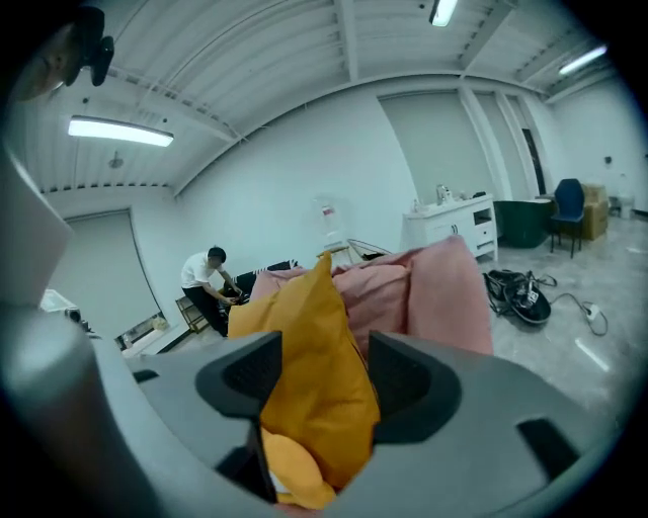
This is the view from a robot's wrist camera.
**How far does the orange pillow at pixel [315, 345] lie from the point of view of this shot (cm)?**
21.8

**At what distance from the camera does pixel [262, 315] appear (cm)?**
31.3

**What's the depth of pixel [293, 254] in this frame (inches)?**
87.2

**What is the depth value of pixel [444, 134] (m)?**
1.474

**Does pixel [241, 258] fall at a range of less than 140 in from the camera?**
yes

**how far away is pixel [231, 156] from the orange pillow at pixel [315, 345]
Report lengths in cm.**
291.0

